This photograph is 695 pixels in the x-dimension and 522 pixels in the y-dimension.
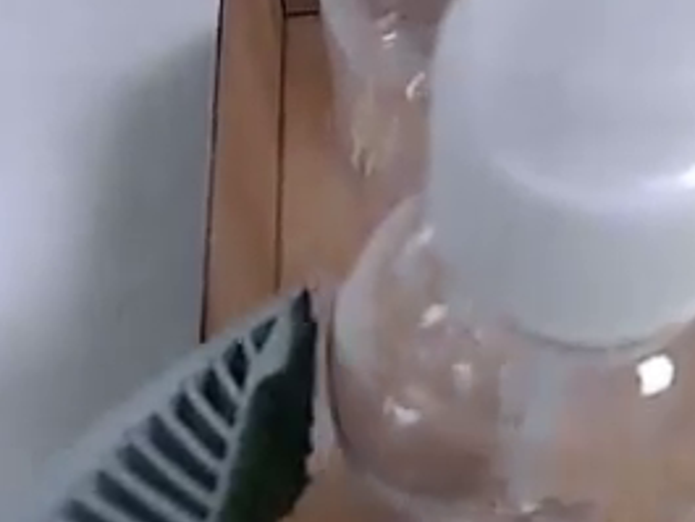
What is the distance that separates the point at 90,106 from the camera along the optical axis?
0.253 metres

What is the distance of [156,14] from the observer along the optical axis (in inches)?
10.55

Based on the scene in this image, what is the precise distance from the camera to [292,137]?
23.0cm

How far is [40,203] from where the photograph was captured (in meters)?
0.239

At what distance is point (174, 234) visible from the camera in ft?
0.758

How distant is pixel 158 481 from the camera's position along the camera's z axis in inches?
4.03

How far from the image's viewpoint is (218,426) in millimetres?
107

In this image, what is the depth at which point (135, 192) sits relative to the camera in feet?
0.780

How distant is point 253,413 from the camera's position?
0.108 metres
